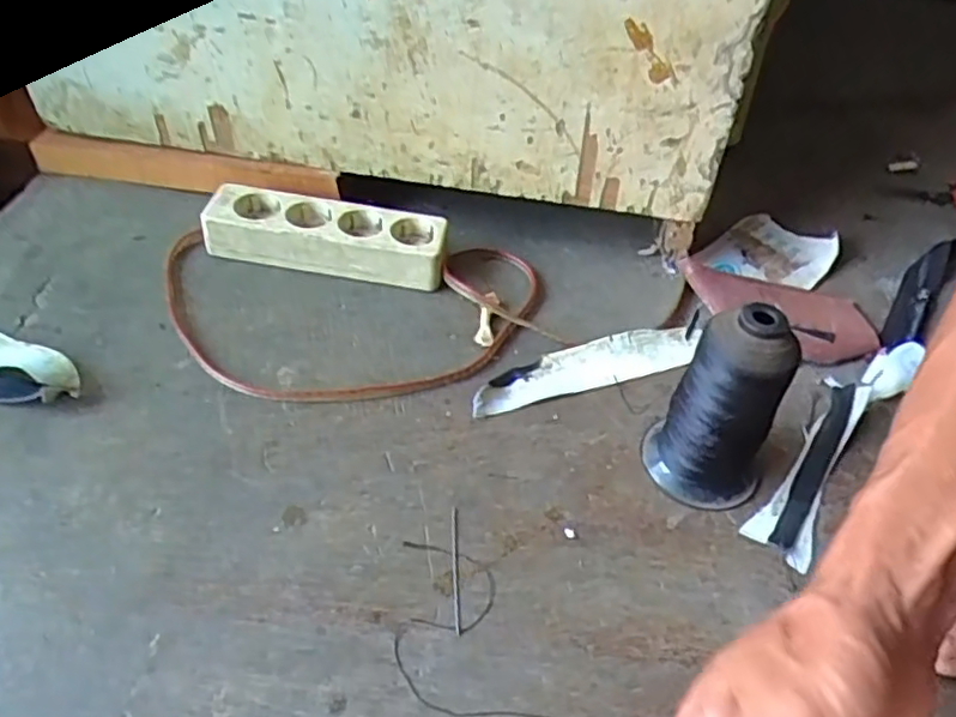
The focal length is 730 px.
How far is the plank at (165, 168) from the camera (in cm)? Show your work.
Opposite edges: (29, 148), (337, 188)
Actual size ≈ 28.6 cm
Apparent size = sqrt((337 - 29)^2 + (188 - 148)^2) = 311 px
Depth = focal length * actual size / apparent size = 730 * 28.6 / 311 = 67.1 cm
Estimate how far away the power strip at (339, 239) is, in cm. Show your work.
Opposite edges: (199, 214), (445, 254)
Actual size ≈ 21.3 cm
Apparent size = sqrt((445 - 199)^2 + (254 - 214)^2) = 249 px
Depth = focal length * actual size / apparent size = 730 * 21.3 / 249 = 62.4 cm
